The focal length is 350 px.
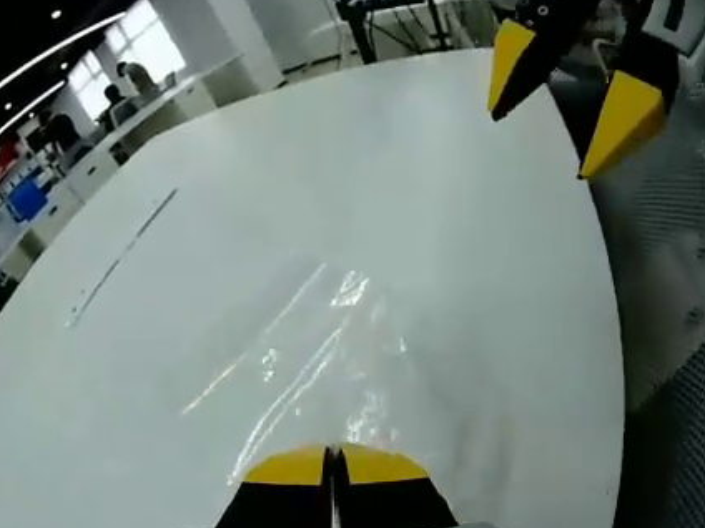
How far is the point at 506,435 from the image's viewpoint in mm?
174

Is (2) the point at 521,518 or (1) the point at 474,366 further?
(1) the point at 474,366

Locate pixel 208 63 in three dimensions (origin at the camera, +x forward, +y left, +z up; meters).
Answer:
(3.716, 1.776, 2.603)

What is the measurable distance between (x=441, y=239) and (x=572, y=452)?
8.40 inches

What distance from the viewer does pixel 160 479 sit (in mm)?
213

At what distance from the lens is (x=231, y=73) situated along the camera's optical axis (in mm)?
3790

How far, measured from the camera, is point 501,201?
324 millimetres

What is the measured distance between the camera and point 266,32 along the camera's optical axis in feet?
13.42

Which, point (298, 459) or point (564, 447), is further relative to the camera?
point (564, 447)

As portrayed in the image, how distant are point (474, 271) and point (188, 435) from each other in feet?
0.88

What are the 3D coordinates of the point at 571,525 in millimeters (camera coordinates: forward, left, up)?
(119, -120, -134)

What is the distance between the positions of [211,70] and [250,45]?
0.60 metres

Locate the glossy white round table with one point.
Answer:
(117,382)

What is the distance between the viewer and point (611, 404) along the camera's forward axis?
157 mm

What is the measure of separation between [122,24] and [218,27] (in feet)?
6.84

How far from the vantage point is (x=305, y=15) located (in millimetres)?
3810

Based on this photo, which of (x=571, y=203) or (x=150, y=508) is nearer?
(x=150, y=508)

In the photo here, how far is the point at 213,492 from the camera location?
0.641 ft
